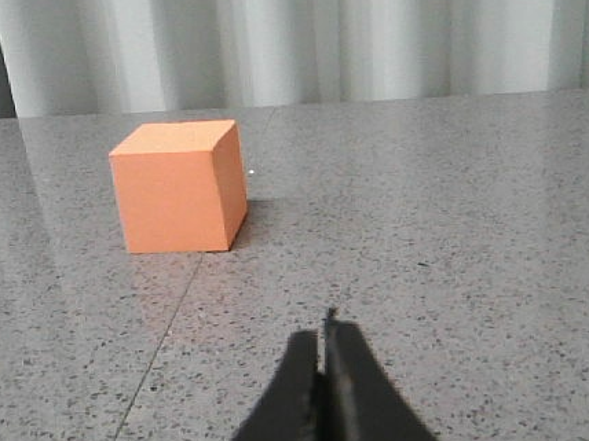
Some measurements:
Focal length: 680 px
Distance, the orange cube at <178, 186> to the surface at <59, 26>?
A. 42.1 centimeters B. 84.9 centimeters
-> A. 42.1 centimeters
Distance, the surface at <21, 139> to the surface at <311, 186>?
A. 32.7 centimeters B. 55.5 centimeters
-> A. 32.7 centimeters
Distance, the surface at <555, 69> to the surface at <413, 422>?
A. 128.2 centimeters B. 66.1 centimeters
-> B. 66.1 centimeters
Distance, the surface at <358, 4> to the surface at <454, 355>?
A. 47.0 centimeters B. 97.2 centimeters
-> A. 47.0 centimeters
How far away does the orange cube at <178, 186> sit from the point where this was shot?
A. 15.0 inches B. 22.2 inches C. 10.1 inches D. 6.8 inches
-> A. 15.0 inches
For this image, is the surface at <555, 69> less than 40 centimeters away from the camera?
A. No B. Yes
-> A. No
